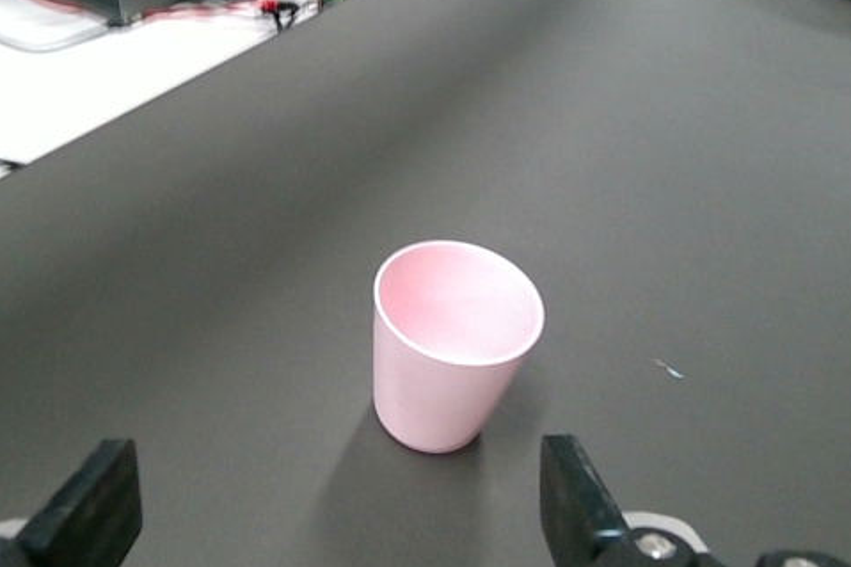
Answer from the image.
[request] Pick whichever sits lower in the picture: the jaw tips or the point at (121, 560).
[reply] The point at (121, 560).
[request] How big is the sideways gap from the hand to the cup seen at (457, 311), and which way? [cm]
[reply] 4.6 cm to the right.
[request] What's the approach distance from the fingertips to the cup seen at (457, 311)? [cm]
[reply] Approx. 18.4 cm.
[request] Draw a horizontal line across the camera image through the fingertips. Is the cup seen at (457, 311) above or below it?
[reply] Above.
